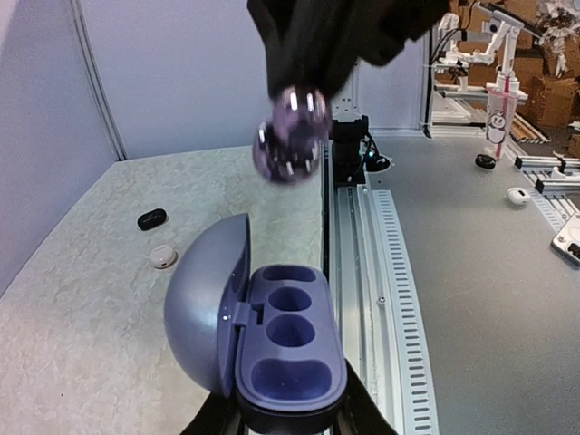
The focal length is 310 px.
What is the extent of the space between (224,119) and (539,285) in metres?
0.891

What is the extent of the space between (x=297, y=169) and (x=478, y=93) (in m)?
1.380

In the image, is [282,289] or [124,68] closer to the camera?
[282,289]

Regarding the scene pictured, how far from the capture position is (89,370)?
1.151 feet

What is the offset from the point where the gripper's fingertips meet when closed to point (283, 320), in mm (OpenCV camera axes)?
(-1, -23, -9)

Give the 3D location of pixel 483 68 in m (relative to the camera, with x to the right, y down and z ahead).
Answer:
(0.858, -0.633, 1.062)

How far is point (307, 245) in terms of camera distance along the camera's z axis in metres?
0.520

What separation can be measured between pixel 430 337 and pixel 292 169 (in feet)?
1.245

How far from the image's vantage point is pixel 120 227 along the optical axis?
63.3cm

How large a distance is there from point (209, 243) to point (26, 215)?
0.825 metres

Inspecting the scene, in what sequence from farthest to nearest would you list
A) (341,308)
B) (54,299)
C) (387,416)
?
(54,299)
(341,308)
(387,416)

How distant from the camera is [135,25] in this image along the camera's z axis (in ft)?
2.393

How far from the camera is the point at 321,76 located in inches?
2.58

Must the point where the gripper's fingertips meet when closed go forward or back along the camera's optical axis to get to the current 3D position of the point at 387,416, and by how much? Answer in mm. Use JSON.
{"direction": "forward", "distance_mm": 187}

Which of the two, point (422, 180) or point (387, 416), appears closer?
point (387, 416)

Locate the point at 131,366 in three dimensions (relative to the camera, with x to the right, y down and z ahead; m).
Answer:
(-0.218, 0.215, 0.359)

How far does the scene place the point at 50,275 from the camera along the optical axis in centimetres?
52.3

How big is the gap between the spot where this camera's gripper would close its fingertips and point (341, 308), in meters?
0.334

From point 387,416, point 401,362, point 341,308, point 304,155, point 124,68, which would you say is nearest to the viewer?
point 304,155

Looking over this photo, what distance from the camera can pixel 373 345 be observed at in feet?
1.165

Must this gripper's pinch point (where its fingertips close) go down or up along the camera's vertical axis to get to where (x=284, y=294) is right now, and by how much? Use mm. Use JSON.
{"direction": "up", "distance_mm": 27}

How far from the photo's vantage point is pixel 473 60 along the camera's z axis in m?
1.006

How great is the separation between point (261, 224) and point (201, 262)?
50.9cm

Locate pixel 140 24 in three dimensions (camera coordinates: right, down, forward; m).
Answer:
(-0.437, -0.561, 0.726)

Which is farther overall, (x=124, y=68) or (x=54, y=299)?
(x=124, y=68)

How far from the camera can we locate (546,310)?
0.332m

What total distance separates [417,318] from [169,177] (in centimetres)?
68.5
